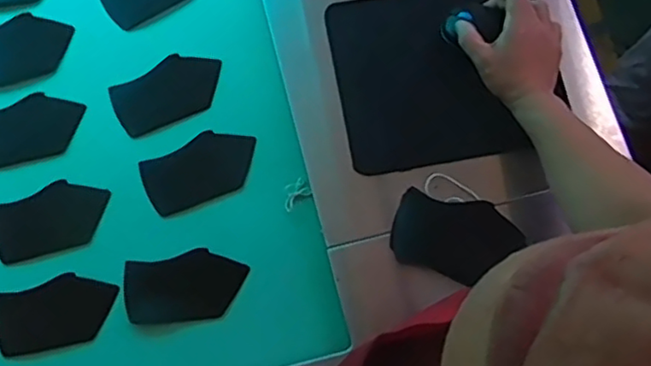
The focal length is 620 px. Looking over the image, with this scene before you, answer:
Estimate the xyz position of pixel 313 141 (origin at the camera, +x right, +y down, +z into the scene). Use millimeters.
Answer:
(-13, -46, 689)

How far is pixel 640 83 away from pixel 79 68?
1213 mm

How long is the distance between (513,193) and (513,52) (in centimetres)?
15.2

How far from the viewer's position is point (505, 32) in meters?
0.658

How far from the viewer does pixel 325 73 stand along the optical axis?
0.700 meters

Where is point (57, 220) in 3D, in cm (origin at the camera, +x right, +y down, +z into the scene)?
(-30.1, 4.2, 69.8)

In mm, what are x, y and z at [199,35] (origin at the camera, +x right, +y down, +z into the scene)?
(-152, -178, 751)

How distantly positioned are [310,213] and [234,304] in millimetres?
129

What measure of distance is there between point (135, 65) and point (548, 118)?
476mm

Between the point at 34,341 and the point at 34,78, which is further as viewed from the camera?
the point at 34,78

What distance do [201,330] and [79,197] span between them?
20.7 cm

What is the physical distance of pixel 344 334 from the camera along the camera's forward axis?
0.646 metres

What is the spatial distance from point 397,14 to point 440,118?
134 millimetres

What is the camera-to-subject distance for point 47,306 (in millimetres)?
676

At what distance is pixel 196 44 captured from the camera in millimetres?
749

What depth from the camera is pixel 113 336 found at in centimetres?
66.7

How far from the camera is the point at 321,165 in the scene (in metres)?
0.685

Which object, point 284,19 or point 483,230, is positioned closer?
point 483,230

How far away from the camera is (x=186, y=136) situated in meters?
0.724

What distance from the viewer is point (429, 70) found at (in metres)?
0.709
